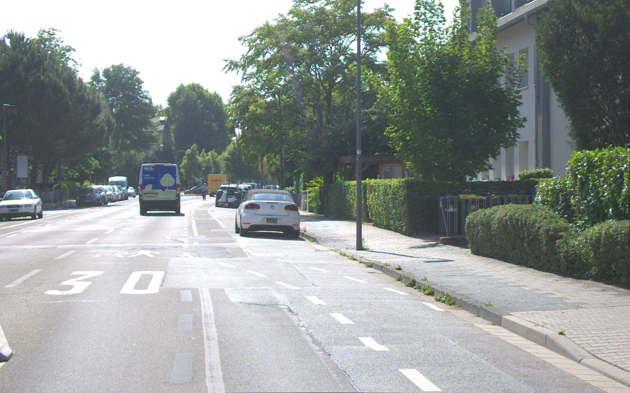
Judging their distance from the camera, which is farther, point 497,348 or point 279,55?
point 279,55

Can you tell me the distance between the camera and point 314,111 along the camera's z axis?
5404cm

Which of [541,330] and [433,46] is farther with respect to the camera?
[433,46]

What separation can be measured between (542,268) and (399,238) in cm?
1179

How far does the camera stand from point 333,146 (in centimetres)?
4910

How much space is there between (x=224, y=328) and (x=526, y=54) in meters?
27.0

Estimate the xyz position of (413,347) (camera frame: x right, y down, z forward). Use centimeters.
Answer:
(100, 154, 1123)

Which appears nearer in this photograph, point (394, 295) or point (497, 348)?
point (497, 348)

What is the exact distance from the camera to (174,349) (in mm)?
10914

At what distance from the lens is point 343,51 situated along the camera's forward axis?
5686 cm

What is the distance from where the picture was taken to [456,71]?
1204 inches

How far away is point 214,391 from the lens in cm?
861

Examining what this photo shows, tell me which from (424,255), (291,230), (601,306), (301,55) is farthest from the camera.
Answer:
(301,55)

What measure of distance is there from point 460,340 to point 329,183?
129 feet

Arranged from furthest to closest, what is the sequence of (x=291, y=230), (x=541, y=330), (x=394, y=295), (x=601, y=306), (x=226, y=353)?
1. (x=291, y=230)
2. (x=394, y=295)
3. (x=601, y=306)
4. (x=541, y=330)
5. (x=226, y=353)

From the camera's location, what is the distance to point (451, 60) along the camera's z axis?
30.7 m

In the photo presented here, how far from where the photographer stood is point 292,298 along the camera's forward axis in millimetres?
15662

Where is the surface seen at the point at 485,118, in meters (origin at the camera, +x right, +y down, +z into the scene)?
(4.67, -1.99, 30.34)

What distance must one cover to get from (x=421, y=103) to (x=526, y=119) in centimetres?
871

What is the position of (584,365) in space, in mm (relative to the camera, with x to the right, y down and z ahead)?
(2453, 1561, 10171)

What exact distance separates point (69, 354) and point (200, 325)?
237 cm

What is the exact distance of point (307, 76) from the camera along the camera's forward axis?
57670 millimetres

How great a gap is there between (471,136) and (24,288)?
15.5 m
